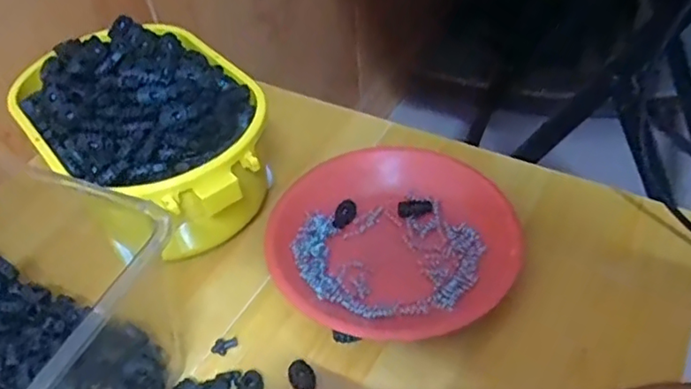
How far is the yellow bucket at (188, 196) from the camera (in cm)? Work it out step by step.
Edge pixels: (40, 57), (249, 222)
True span ≈ 22.5 cm
Span in pixels = √((249 − 40)² + (222 − 57)²) = 266 px
Focal length ≈ 610 px
Depth = focal length × true span ÷ span in pixels = 610 × 22.5 ÷ 266 = 51.6 cm
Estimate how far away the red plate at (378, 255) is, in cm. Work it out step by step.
Edge pixels: (265, 244), (522, 244)
True span ≈ 20.9 cm
Span in pixels = 522 − 265 = 257 px
Depth = focal length × true span ÷ span in pixels = 610 × 20.9 ÷ 257 = 49.6 cm
